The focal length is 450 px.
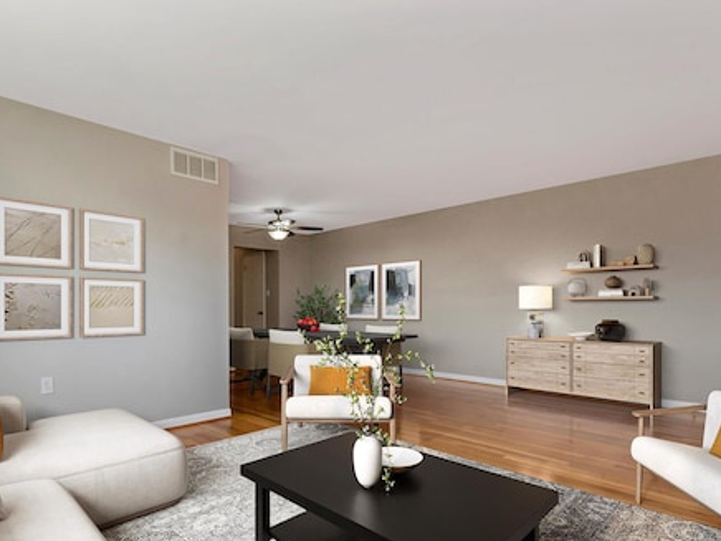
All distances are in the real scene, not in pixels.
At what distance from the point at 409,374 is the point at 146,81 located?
5683 millimetres

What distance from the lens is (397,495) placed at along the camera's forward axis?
6.09ft

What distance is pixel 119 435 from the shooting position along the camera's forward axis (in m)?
2.47

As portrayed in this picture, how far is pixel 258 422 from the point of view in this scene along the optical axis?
430 centimetres

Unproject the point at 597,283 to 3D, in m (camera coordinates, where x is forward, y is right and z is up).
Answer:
(5.86, 2.91, -0.19)

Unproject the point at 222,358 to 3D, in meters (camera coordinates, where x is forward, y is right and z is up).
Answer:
(4.54, -1.43, -0.91)

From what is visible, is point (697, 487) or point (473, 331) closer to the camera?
point (697, 487)

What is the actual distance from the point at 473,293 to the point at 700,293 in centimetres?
269

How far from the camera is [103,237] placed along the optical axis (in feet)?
12.3

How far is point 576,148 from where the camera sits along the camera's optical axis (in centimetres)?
467

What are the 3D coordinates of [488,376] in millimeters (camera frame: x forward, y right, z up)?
(6723, 1851, -1572)

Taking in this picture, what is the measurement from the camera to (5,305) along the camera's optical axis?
3186 millimetres

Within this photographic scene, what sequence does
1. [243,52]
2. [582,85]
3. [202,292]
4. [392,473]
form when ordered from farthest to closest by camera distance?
1. [202,292]
2. [582,85]
3. [243,52]
4. [392,473]

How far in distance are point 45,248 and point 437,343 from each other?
5.57 m

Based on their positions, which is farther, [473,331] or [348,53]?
[473,331]

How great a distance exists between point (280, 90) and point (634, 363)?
15.0 ft

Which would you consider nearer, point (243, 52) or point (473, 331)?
point (243, 52)

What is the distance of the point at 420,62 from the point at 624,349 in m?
3.99

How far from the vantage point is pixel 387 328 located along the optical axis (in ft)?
25.6

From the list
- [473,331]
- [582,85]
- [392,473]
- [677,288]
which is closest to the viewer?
[392,473]

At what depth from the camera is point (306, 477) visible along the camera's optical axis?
200 centimetres

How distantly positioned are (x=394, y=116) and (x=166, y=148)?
2.13 m

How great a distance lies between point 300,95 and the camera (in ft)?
11.0
